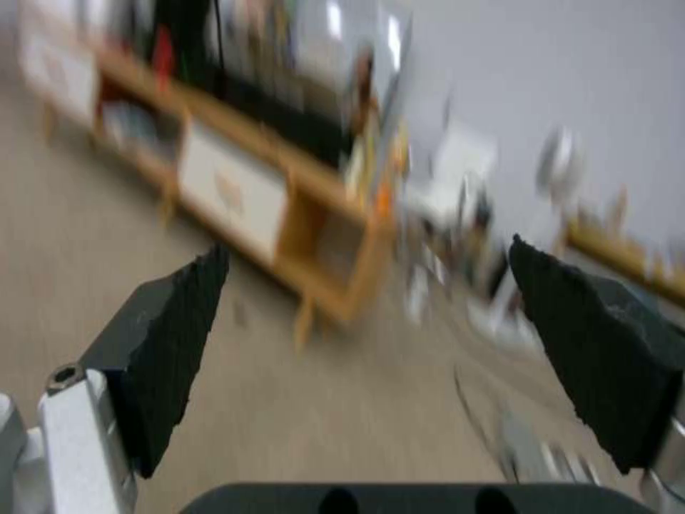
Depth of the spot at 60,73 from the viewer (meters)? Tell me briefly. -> The spot at 60,73 lies at roughly 1.409 m from the camera.
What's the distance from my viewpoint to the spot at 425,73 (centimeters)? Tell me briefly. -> The distance between the lens and the spot at 425,73 is 382.0 cm.
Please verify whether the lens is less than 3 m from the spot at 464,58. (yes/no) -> No.
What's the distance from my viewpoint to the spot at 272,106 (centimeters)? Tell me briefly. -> The spot at 272,106 sits 140.6 cm from the camera.
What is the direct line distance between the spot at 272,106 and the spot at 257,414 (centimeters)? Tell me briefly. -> The Euclidean distance from the spot at 272,106 to the spot at 257,414 measures 96.6 cm.
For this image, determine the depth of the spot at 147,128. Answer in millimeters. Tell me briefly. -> The spot at 147,128 appears at a camera distance of 1416 mm.
